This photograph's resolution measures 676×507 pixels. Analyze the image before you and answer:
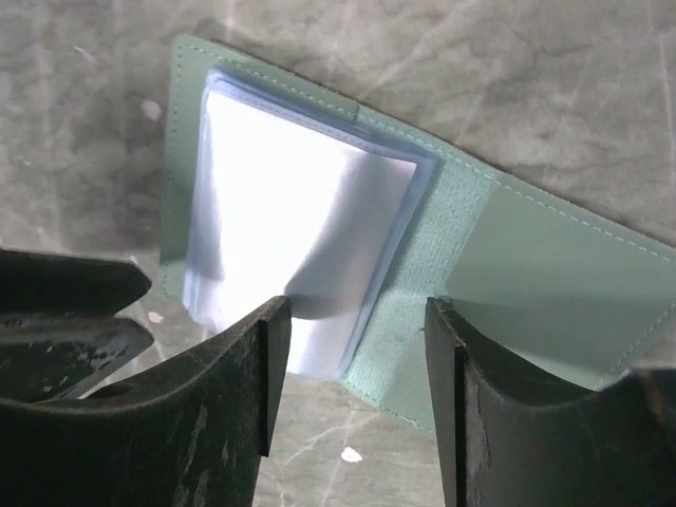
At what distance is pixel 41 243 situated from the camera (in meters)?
0.221

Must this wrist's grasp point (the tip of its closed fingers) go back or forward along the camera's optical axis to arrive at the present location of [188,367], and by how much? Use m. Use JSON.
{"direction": "back", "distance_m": 0.058}

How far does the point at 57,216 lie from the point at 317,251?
0.130 meters

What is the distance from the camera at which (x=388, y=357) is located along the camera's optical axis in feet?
0.553

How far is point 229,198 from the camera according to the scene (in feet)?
0.489

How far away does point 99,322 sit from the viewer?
0.141m

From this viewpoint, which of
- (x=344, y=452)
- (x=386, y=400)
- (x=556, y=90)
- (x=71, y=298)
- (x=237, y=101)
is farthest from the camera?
(x=344, y=452)

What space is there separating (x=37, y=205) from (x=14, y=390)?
0.338ft

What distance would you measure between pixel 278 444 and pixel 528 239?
0.507ft

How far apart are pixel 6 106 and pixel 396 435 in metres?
0.202

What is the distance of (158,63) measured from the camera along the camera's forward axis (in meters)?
0.152

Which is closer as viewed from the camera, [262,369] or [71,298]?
[262,369]

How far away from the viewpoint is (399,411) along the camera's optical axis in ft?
0.586

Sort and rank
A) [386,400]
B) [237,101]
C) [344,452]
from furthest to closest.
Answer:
1. [344,452]
2. [386,400]
3. [237,101]

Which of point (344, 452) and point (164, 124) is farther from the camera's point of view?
point (344, 452)

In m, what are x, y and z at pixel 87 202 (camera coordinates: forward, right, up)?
(0.195, -0.102, 0.021)

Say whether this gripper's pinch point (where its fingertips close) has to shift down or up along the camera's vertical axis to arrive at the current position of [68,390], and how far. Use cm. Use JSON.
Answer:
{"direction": "down", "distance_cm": 2.3}

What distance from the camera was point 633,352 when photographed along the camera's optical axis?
130 mm

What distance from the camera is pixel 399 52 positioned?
4.73 inches

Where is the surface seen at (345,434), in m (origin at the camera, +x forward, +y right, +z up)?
(0.197, 0.004, -0.078)

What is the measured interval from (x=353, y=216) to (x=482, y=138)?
43mm

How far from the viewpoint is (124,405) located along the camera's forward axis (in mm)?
64

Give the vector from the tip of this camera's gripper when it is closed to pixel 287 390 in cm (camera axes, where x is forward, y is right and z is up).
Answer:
(4.9, -2.8, -4.1)

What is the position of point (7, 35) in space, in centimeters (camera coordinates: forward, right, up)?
(17.2, -11.8, 7.8)

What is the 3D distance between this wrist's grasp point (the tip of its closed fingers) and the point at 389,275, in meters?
0.016

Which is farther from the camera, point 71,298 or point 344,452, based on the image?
point 344,452

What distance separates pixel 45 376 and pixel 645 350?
0.175m
